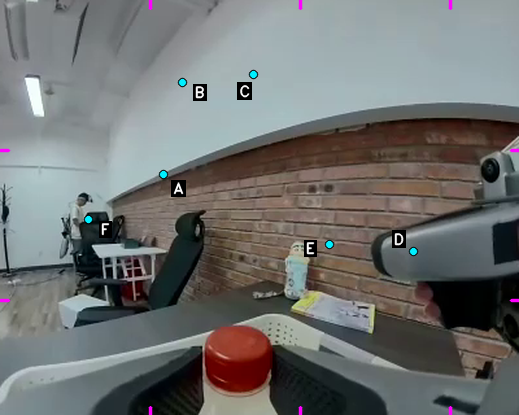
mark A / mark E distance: 141.2 cm.
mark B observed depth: 145.5 cm.
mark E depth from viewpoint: 77.5 cm.
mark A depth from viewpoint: 156.1 cm.
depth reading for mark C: 94.5 cm.
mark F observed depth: 222.8 cm.
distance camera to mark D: 8.8 cm.
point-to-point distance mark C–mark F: 283.1 cm.
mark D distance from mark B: 185.5 cm.
